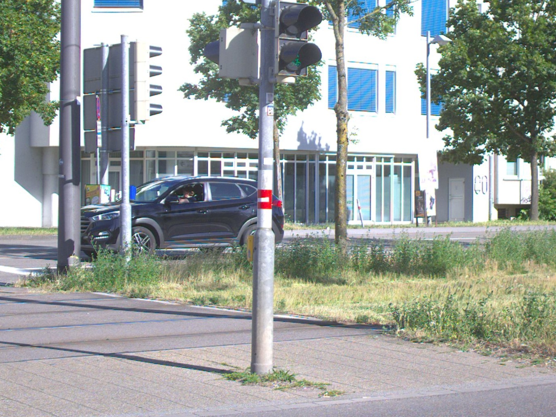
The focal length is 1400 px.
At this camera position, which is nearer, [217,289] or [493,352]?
[493,352]

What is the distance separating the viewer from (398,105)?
57.8m

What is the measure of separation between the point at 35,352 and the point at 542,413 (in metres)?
4.52

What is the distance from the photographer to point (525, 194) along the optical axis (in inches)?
2549

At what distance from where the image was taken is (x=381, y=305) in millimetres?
16464

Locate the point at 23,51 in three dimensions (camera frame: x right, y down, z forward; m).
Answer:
(-6.45, -3.95, 35.53)

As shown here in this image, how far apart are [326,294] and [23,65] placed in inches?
842

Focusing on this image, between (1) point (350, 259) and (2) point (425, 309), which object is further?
(1) point (350, 259)

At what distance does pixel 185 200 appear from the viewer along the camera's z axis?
2664 centimetres

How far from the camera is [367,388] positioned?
1031 centimetres

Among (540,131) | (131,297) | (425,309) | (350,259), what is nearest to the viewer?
(425,309)

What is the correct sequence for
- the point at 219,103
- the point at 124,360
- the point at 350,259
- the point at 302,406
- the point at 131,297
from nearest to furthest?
the point at 302,406
the point at 124,360
the point at 131,297
the point at 350,259
the point at 219,103

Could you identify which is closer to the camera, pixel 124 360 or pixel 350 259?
pixel 124 360

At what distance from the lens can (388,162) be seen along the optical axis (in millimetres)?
57670

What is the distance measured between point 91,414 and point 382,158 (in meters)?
56.2

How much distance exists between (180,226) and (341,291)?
8806 mm

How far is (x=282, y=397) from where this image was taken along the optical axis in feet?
32.2

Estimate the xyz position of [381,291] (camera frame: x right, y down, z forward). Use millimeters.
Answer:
(1323, 1043, 17858)

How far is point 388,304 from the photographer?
54.6 ft

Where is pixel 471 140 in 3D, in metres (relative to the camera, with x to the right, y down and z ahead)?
(6.72, -2.34, 48.77)

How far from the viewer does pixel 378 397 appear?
10027mm

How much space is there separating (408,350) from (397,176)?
45845 millimetres

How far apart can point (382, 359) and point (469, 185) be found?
52003 mm
